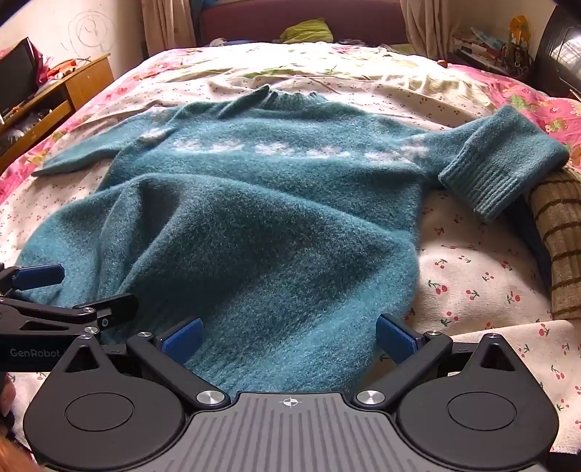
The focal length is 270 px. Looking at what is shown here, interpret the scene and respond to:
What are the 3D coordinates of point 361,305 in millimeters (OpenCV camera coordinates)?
(47, 46, 174)

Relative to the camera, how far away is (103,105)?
0.720 m

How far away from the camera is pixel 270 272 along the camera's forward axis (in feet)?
0.675

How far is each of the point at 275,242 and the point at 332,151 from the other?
0.618 feet

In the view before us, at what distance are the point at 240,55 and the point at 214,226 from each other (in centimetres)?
97.6

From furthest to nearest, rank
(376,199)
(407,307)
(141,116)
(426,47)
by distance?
1. (426,47)
2. (141,116)
3. (376,199)
4. (407,307)

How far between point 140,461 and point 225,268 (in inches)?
6.67

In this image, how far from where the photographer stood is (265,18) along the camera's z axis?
1.625 m

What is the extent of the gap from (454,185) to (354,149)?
5.43 inches

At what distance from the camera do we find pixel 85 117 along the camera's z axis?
63.4 centimetres

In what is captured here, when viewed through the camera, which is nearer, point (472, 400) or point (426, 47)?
point (472, 400)

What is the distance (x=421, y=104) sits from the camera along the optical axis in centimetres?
46.2

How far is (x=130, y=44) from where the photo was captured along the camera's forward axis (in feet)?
5.410

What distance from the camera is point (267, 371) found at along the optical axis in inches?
6.22

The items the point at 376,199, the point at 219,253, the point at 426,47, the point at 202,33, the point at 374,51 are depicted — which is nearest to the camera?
the point at 219,253

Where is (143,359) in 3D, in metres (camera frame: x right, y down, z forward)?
(-0.044, 0.036, 0.067)

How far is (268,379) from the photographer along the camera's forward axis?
0.150m

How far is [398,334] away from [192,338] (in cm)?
8.8

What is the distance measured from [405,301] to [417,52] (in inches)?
78.68

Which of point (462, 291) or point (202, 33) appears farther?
point (202, 33)

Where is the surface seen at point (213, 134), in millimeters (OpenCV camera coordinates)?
(-125, -166, 410)

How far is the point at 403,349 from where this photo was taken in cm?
9.3

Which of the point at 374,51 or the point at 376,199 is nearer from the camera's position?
the point at 376,199
